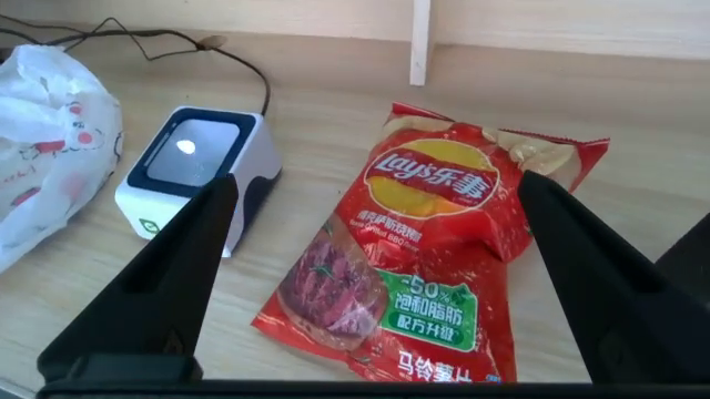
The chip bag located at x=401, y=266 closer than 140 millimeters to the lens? No
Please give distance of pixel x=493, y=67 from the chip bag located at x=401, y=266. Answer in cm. Around 32.4 centimeters
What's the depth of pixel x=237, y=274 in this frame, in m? Around 0.291 meters
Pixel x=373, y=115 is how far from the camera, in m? Around 0.392 meters
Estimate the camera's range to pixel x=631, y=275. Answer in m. Around 0.081 meters
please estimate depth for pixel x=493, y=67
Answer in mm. Around 426 millimeters
